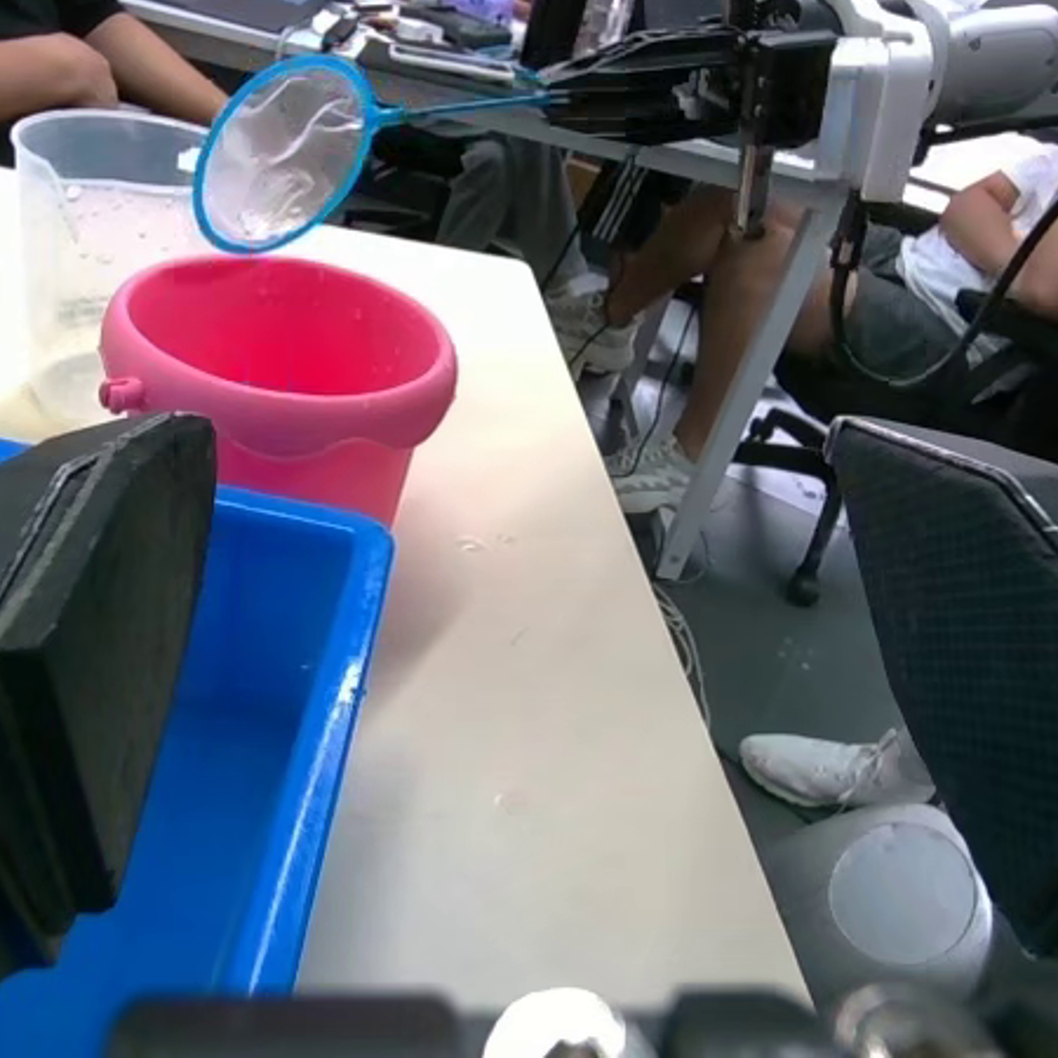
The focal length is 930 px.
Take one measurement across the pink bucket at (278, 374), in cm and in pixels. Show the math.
Physical span: about 10.7 cm
Edges: (104, 331), (444, 416)
Span in pixels = sqrt((444 - 104)^2 + (416 - 331)^2) = 350 px
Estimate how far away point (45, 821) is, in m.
0.06
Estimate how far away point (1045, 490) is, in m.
0.07
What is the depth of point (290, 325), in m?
0.35
